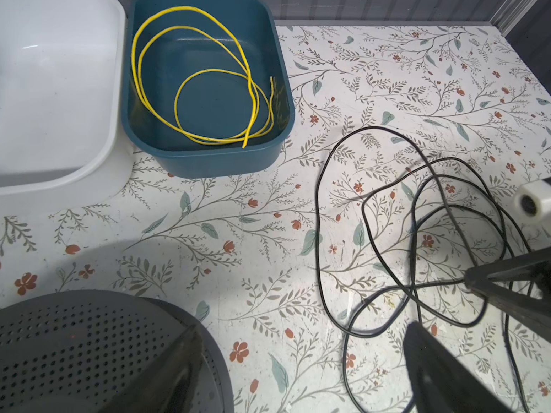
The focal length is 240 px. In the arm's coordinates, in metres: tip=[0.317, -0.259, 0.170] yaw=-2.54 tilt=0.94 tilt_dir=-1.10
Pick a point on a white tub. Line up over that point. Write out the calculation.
White tub: at (48, 148)
Going straight down, the gripper lands at: (274, 333)
Offset right in the image ≈ -0.254 m
Offset up in the image ≈ 0.171 m
Image right, in the arm's axes = (cos(yaw), sin(yaw)) = (cos(-2.54), sin(-2.54)) = (-0.824, -0.566)
Image up, in the arm's axes = (-sin(yaw), cos(yaw)) = (0.566, -0.824)
Move = offset right * image right + offset up * image up = -0.254 * (-0.824, -0.566) + 0.171 * (0.566, -0.824) = (0.306, 0.003) m
New position = tip + move = (0.317, -0.259) + (0.306, 0.003) = (0.623, -0.256) m
Distance to move = sqrt(0.306^2 + 0.003^2) = 0.306 m
Already lined up (within 0.02 m)? 0.306 >= 0.02, so no
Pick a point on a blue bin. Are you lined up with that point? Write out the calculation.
Blue bin: at (214, 104)
Going straight down, the gripper lands at: (274, 333)
Offset right in the image ≈ -0.091 m
Offset up in the image ≈ 0.254 m
Image right, in the arm's axes = (cos(yaw), sin(yaw)) = (cos(-2.54), sin(-2.54)) = (-0.824, -0.566)
Image up, in the arm's axes = (-sin(yaw), cos(yaw)) = (0.566, -0.824)
Move = offset right * image right + offset up * image up = -0.091 * (-0.824, -0.566) + 0.254 * (0.566, -0.824) = (0.219, -0.158) m
New position = tip + move = (0.317, -0.259) + (0.219, -0.158) = (0.536, -0.417) m
Distance to move = sqrt(0.219^2 + (-0.158)^2) = 0.270 m
Lined up (within 0.02 m)? 0.270 >= 0.02, so no
